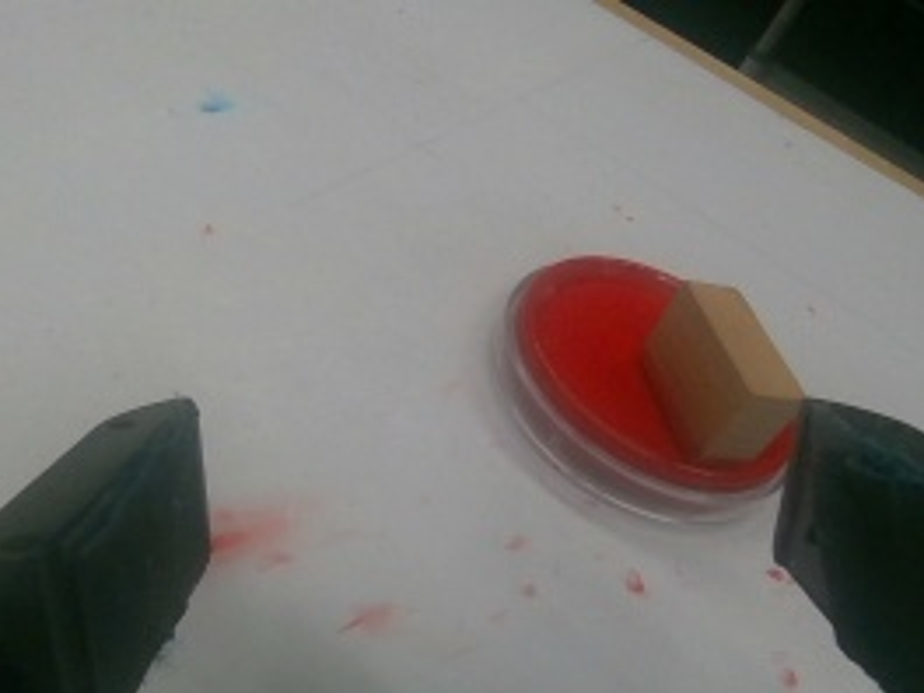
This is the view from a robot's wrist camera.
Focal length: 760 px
Does the wooden block at 719,372 have a width smaller than 6 cm? Yes or no?
yes
Toward the wooden block at 719,372, how far does the red dish at 603,344 need to go in each camera direction: left/right, up/down, forward/back? I need it in centimetres.
right by 1.8 cm, down by 0.8 cm, back by 2.7 cm
